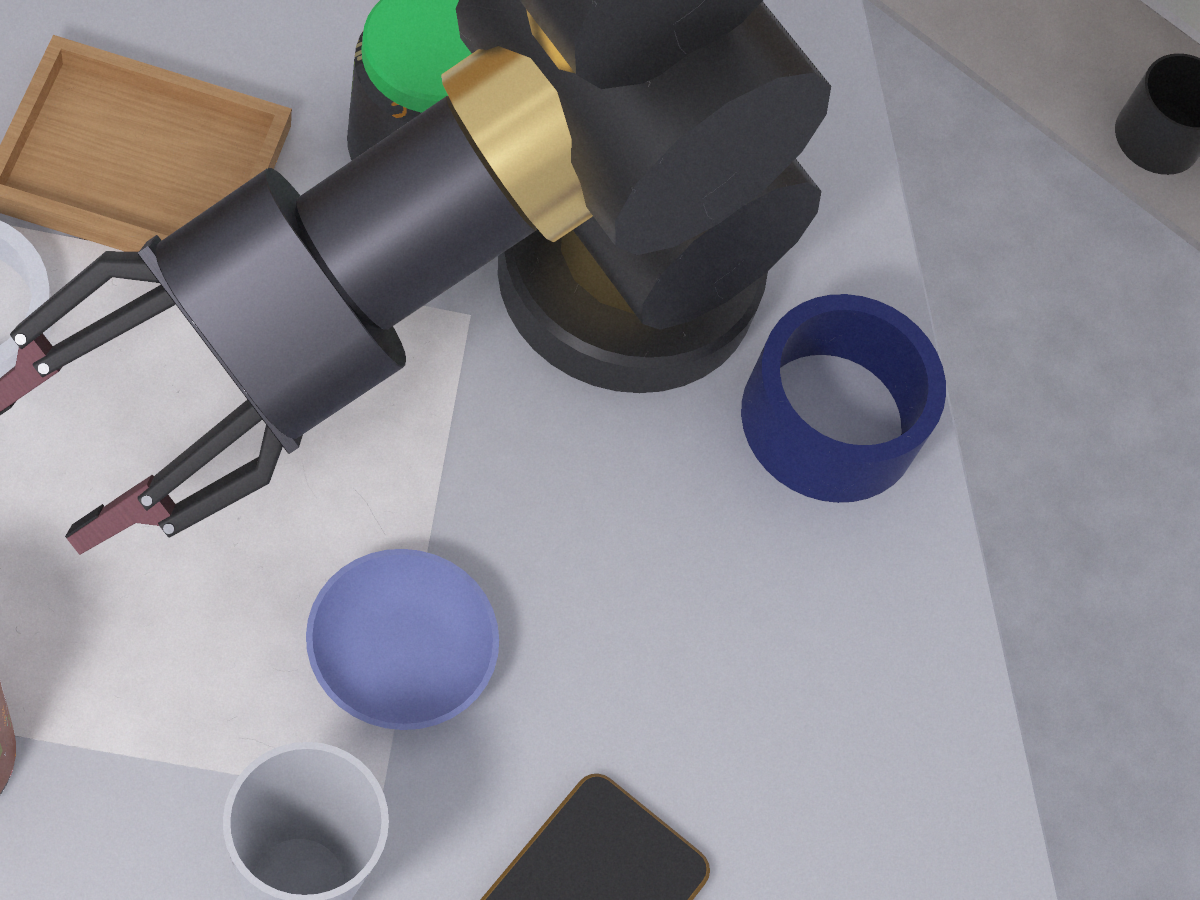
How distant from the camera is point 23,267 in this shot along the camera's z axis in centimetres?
105.4

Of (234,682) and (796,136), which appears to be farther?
(234,682)

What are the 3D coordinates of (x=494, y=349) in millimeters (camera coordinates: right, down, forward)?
(-54, -51, 1094)

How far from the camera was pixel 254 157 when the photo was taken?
1117 mm

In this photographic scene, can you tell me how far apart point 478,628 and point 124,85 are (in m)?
0.35

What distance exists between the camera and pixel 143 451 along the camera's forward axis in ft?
3.41

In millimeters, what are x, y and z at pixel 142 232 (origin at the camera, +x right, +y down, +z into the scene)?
(-229, -109, 1072)

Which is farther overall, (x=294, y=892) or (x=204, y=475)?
(x=204, y=475)

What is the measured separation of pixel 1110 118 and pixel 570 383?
48.85 inches

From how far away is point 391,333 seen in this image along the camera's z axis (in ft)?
2.95

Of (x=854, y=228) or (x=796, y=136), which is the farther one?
(x=854, y=228)

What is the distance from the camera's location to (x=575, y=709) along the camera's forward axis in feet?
3.33

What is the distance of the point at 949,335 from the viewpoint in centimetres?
204.1

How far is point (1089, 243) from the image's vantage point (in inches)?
83.21

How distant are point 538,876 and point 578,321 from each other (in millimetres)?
276

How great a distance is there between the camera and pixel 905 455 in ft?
3.46

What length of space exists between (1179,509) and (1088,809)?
1.039 ft
